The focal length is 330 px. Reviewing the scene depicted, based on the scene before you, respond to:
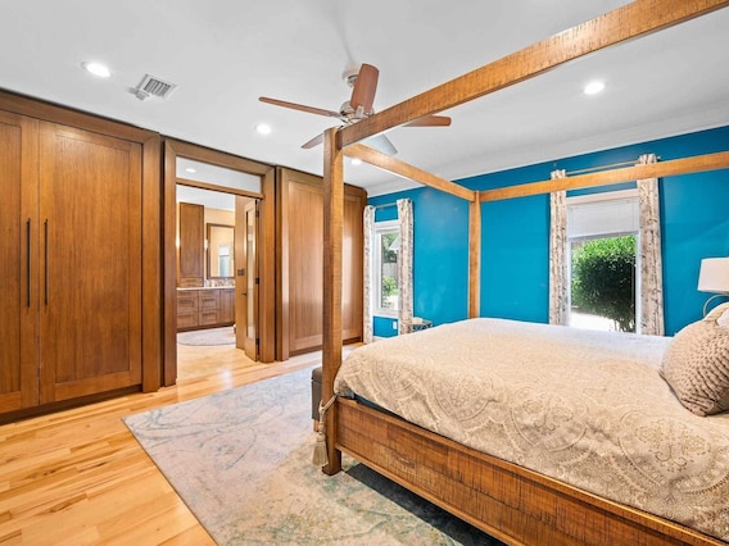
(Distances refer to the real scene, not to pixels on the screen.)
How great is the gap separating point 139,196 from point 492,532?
3876 mm

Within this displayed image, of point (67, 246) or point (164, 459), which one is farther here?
point (67, 246)

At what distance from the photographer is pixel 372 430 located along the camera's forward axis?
177 cm

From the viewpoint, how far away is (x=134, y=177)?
10.9ft

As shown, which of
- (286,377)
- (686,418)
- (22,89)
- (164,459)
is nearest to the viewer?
(686,418)

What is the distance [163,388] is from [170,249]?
147cm

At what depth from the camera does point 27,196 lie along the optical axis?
2847 mm

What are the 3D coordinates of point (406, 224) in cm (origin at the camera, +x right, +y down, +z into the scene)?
(66, -74, 497)

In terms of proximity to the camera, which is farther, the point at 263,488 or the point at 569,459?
the point at 263,488

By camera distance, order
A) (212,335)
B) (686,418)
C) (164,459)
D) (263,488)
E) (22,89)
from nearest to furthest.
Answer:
(686,418), (263,488), (164,459), (22,89), (212,335)

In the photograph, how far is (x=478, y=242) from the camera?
128 inches

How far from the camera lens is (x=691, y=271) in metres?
2.75

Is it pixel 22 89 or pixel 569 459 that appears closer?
pixel 569 459

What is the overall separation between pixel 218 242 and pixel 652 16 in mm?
7972

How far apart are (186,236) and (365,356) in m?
6.72

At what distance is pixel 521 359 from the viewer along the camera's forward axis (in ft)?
5.49

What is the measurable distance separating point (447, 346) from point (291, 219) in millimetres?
3288

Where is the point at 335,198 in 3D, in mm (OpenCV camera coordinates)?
(-161, -438, 1917)

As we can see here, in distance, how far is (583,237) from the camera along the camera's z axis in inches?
134

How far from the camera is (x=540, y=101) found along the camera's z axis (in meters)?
2.62

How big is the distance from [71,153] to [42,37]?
1.21 meters

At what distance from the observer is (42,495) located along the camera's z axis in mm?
1921

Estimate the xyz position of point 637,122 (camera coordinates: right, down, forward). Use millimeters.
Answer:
(2527, -1392, 2882)
